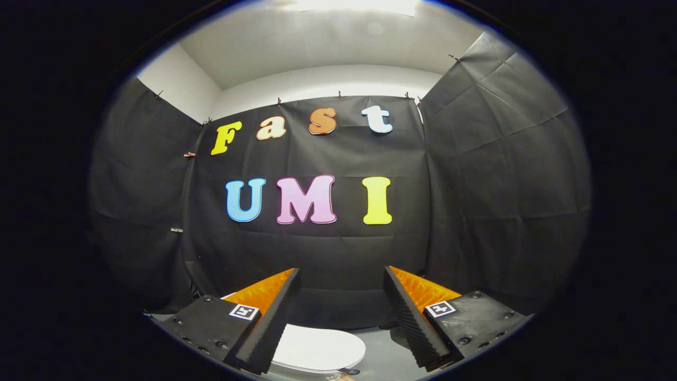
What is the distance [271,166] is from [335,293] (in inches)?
38.94

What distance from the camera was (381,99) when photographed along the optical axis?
1.158 metres

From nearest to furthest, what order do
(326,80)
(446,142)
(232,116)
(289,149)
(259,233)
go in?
(446,142), (259,233), (289,149), (232,116), (326,80)

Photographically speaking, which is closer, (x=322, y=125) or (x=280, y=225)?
(x=280, y=225)

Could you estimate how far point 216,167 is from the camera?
1.082 m

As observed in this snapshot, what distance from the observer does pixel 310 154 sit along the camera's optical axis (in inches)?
41.77

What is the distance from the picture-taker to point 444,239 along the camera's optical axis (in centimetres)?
79.4

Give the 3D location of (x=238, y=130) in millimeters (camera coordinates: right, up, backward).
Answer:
(-893, 647, -1163)

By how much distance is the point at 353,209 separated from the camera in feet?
3.126

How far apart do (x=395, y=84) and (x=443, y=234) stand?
1669mm

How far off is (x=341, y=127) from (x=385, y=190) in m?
0.584

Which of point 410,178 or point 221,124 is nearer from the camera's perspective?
point 410,178

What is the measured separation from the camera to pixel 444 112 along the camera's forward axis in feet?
2.770

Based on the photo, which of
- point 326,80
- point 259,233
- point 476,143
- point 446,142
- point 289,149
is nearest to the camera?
point 476,143

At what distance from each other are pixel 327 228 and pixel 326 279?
340 millimetres

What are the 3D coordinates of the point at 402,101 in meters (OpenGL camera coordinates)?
(0.472, 0.885, -1.135)

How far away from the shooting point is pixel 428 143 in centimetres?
102.0

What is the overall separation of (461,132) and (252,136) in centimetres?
142.3

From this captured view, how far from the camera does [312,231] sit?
3.068 feet

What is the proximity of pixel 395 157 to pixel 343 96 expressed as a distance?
2.572 feet

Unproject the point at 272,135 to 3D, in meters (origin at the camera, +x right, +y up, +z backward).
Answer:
(-0.527, 0.531, -1.128)

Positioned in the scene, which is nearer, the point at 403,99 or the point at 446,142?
the point at 446,142

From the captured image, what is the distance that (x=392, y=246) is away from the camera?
2.931ft
